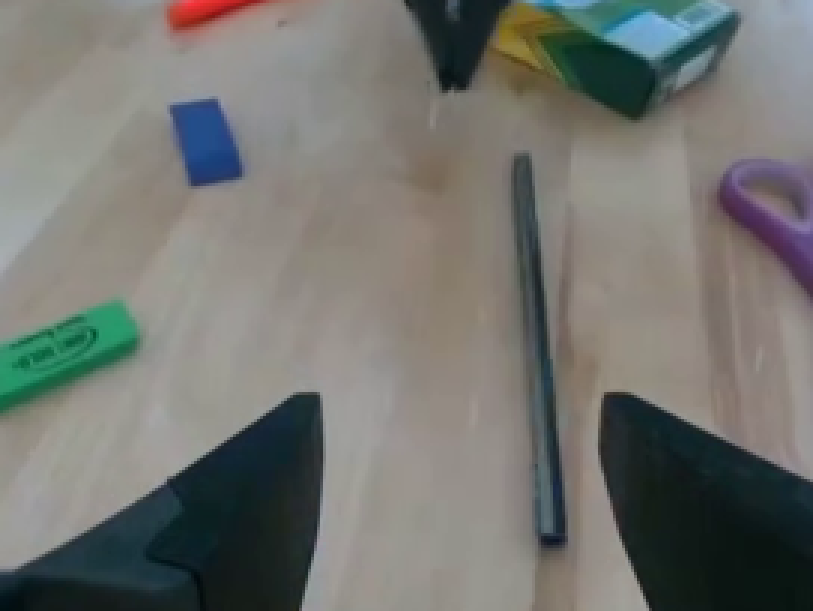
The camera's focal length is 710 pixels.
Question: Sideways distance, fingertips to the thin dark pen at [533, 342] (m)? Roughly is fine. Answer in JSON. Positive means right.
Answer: {"right_m": 0.03}

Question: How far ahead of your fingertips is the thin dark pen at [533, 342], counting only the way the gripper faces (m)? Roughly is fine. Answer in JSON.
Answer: {"result_m": 0.11}

